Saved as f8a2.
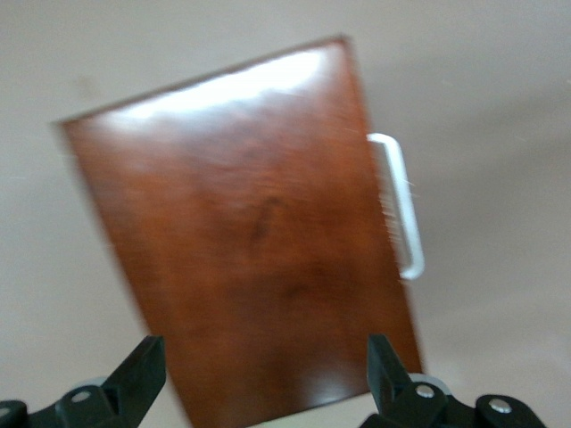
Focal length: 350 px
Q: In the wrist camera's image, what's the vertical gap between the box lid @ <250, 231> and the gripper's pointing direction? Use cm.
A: up: 3.7
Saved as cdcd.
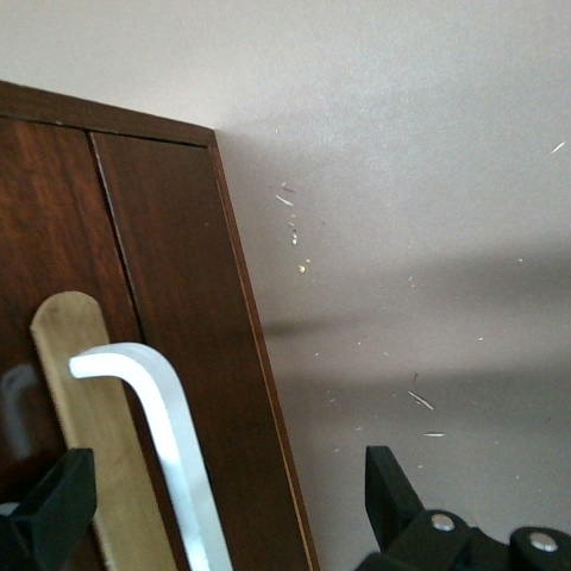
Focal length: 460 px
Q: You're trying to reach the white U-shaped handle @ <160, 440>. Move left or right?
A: left
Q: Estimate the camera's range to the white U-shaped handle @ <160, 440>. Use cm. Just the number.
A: 14.4
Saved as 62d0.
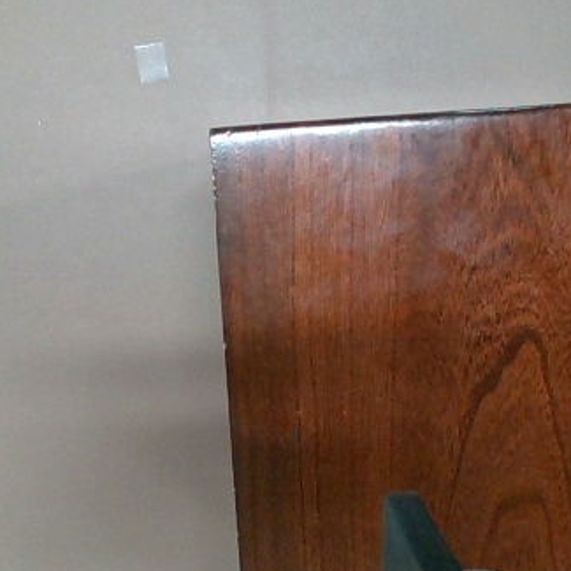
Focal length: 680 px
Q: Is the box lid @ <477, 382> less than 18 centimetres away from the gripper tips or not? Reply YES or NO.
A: NO
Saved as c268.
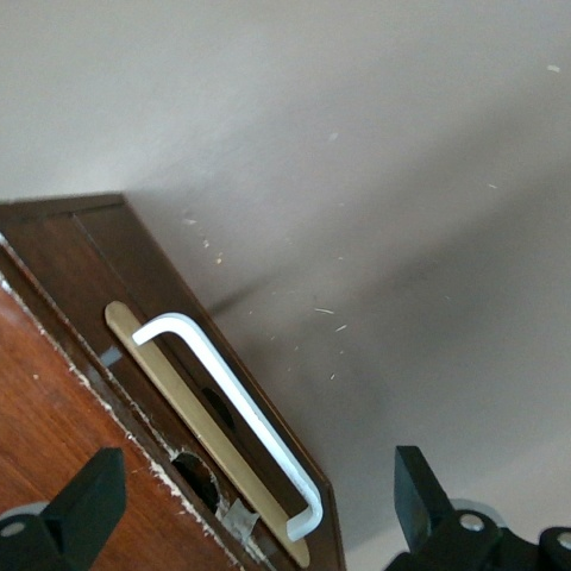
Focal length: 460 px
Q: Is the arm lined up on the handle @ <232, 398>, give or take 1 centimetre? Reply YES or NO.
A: NO
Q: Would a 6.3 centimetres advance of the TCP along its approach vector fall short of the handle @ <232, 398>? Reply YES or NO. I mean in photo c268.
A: YES
